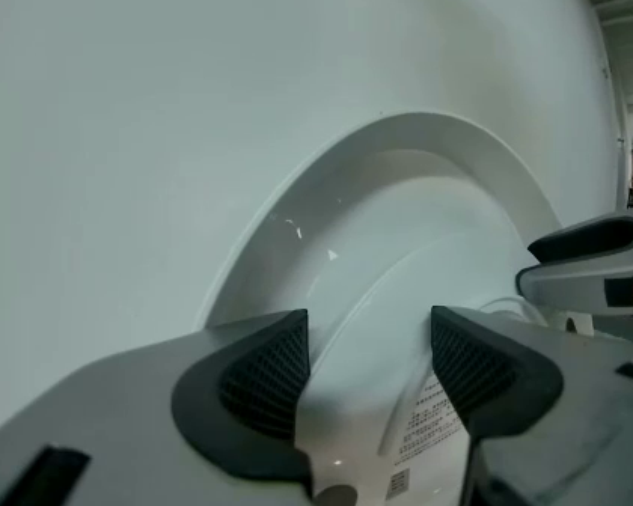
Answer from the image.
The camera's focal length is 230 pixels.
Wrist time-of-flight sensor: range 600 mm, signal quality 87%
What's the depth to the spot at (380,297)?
98 mm
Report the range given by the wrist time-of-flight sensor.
The wrist time-of-flight sensor gives a range of 600 mm.
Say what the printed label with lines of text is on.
The printed label is on the glossy white curved object.
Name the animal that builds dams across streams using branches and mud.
The beaver.
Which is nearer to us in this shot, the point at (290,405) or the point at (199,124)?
the point at (290,405)
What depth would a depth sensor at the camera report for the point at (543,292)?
100 mm
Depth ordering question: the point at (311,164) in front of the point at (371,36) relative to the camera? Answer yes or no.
yes
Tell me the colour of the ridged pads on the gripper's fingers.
The ridged pads are black.
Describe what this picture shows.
A gripper with grey fingers and black ridged pads is in front of a glossy white object with a rounded recess and a printed label, with part of another grey and black device at the right.
